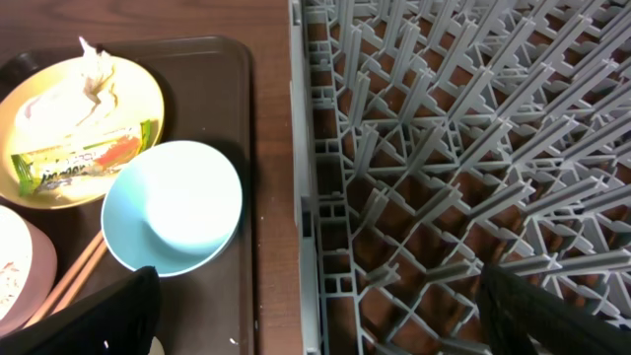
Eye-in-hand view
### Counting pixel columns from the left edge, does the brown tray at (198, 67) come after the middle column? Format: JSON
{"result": "no"}

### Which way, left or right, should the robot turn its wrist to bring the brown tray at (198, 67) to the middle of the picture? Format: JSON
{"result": "left"}

